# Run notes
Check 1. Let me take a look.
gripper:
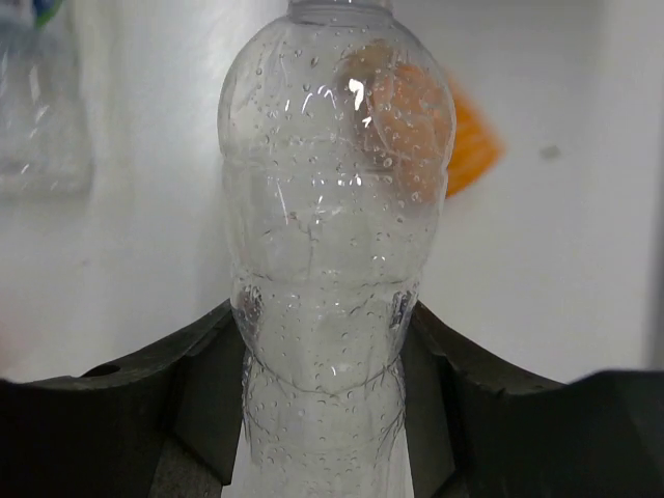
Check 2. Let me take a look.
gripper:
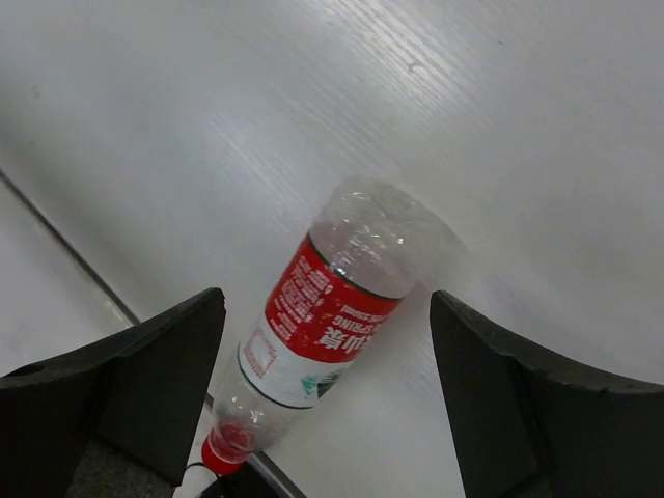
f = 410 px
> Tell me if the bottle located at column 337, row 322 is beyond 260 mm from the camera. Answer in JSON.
{"result": false}
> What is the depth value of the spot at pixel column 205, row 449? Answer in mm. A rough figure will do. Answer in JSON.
{"result_mm": 277}
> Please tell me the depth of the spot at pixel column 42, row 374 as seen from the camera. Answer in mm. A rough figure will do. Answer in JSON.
{"result_mm": 70}
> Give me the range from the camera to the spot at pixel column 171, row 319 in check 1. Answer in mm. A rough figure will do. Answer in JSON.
{"result_mm": 256}
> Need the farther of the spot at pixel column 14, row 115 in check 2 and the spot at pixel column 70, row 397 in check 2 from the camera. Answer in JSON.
{"result": "spot at pixel column 14, row 115 in check 2"}
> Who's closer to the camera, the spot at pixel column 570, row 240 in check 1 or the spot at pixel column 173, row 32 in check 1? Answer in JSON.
{"result": "spot at pixel column 173, row 32 in check 1"}
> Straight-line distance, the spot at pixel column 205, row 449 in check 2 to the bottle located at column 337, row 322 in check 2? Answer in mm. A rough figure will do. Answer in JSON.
{"result_mm": 156}
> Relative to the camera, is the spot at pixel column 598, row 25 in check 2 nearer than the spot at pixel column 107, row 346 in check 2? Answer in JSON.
{"result": false}
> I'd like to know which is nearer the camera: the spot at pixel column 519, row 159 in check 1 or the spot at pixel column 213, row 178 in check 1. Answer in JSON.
{"result": "spot at pixel column 213, row 178 in check 1"}
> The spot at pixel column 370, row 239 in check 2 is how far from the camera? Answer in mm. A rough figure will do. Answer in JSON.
{"result_mm": 211}
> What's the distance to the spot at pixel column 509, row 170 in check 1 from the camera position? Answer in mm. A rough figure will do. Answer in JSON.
{"result_mm": 323}
